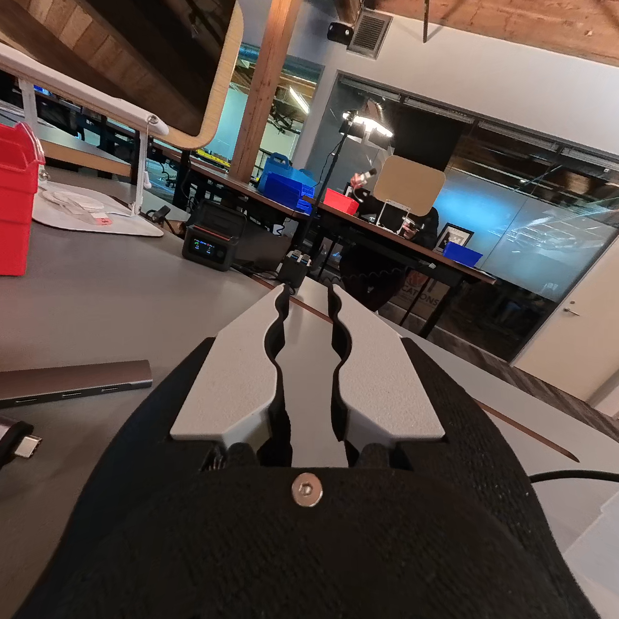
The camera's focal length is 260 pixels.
ok so the USB-C plug seen at (28, 447) and the screen seen at (204, 246), which one is further away from the camera in this shot
Answer in a sentence.
=> It's the screen.
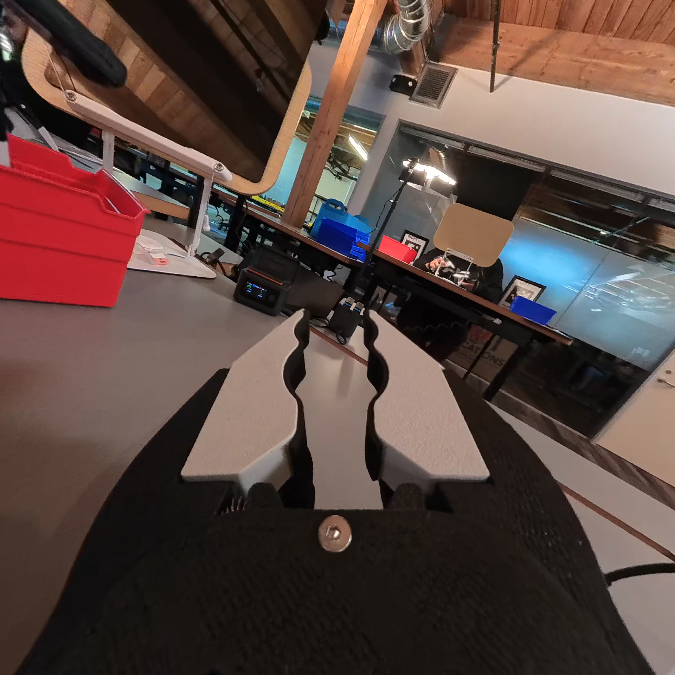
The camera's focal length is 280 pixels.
ok so pixel (455, 181) and the red bin seen at (62, 248), which one is further away from the camera in this shot
Answer in a sentence.
=> It's pixel (455, 181).
